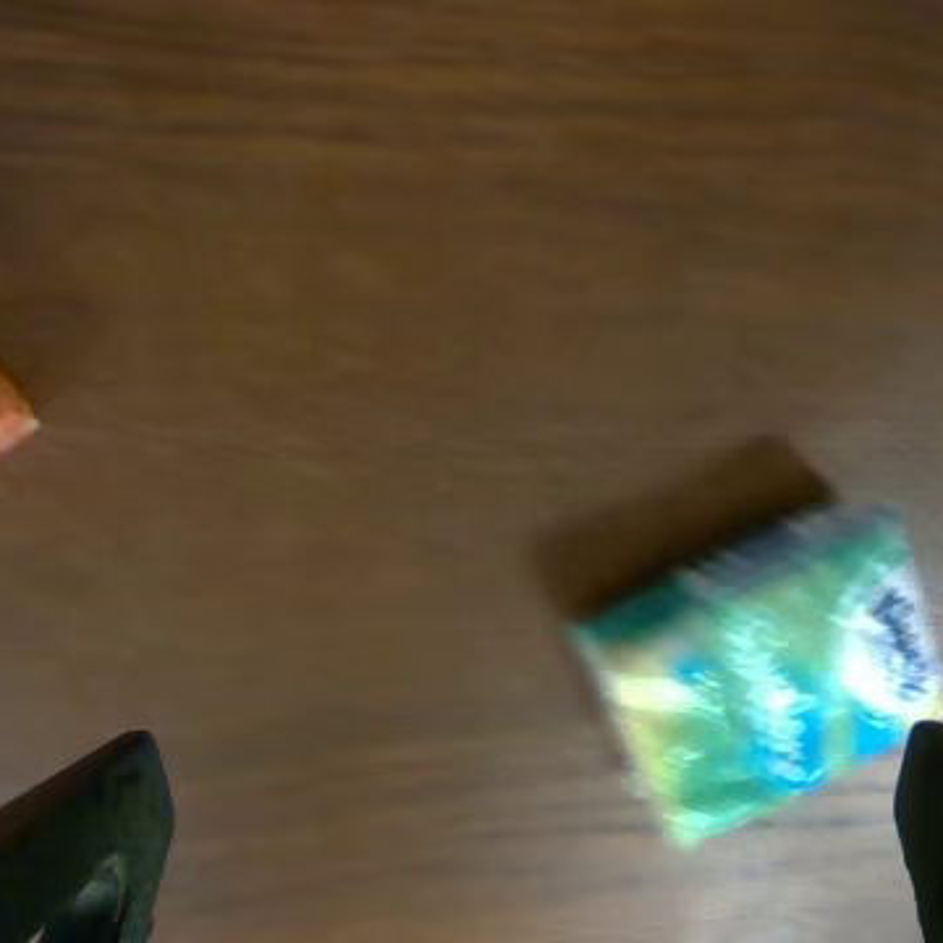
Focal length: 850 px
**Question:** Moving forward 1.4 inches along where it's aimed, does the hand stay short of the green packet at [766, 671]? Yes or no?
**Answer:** yes

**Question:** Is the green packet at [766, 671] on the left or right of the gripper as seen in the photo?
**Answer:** right

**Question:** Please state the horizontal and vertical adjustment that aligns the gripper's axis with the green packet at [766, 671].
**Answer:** right by 2.0 inches, then down by 1.9 inches

